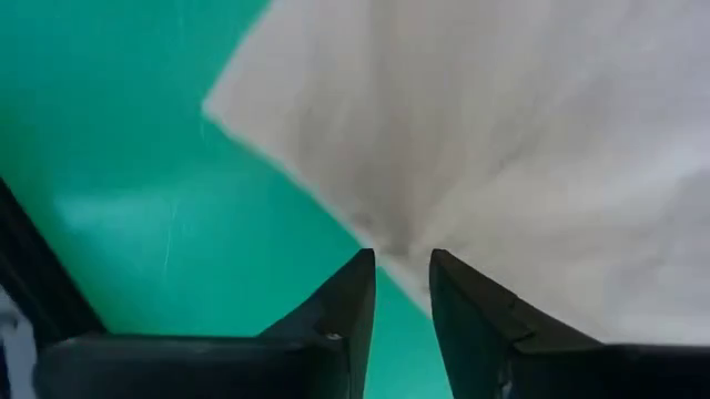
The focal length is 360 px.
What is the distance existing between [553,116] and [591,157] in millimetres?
20

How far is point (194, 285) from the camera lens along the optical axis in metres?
0.164

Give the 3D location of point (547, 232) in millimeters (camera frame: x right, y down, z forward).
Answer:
(71, 11, 134)

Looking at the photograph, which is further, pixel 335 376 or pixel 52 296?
pixel 52 296

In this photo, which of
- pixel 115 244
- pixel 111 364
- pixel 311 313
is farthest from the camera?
pixel 115 244

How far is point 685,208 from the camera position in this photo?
12.5cm

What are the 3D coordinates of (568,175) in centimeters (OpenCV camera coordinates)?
(7.5, -1.0, 12.8)

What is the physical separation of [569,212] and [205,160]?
0.142 meters

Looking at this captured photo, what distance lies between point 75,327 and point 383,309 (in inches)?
5.46

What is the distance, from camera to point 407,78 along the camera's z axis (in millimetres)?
130

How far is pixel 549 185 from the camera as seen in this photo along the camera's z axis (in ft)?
0.426

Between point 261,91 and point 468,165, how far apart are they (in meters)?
0.085

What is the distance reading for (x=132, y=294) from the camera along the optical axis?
165 mm

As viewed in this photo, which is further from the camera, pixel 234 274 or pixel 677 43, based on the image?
pixel 234 274

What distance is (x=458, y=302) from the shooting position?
77 millimetres

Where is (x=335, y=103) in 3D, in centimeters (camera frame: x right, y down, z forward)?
(-0.9, -3.8, 13.8)

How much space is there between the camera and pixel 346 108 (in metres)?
0.138

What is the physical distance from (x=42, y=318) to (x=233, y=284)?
0.263 feet

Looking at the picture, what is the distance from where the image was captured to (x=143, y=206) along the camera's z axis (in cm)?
15.3

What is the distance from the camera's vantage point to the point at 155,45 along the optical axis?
0.445 ft

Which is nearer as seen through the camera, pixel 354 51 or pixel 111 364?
pixel 111 364

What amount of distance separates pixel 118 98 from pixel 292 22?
0.251 feet

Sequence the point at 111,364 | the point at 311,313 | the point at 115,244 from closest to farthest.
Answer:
the point at 111,364 → the point at 311,313 → the point at 115,244
